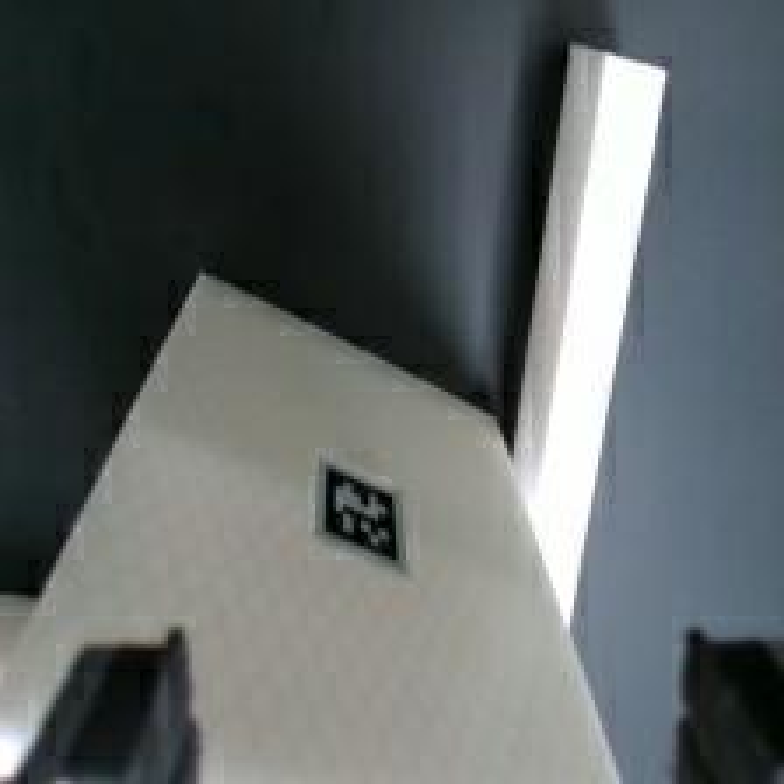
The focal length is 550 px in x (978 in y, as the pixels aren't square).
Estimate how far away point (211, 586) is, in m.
0.109
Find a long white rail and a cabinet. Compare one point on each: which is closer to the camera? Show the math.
Long white rail: pixel (596, 246), depth: about 18.5 cm
Cabinet: pixel (351, 526), depth: about 13.9 cm
Compare the depths: 13.9 < 18.5
Closer: cabinet
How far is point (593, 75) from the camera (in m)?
0.180
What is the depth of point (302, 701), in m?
0.100
